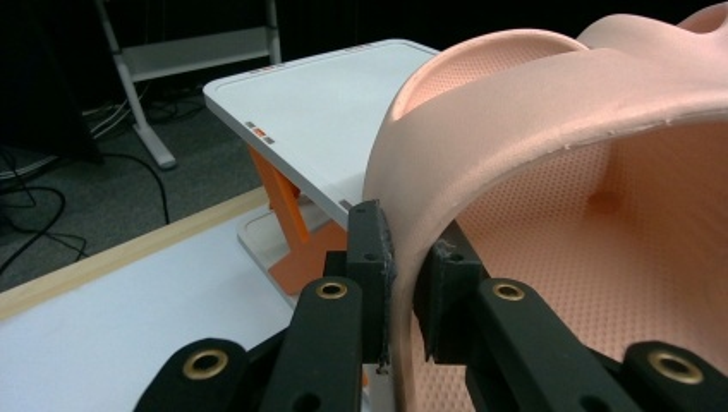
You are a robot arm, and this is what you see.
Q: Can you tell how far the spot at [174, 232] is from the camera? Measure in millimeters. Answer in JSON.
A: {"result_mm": 440}
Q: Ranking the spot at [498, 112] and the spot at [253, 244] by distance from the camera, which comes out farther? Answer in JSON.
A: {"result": "spot at [253, 244]"}
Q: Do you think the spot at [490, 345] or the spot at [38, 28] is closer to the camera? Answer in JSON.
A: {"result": "spot at [490, 345]"}
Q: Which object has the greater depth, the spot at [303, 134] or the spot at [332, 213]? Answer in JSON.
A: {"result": "spot at [303, 134]"}
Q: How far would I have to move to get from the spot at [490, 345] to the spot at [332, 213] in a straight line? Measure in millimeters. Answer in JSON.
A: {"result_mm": 150}
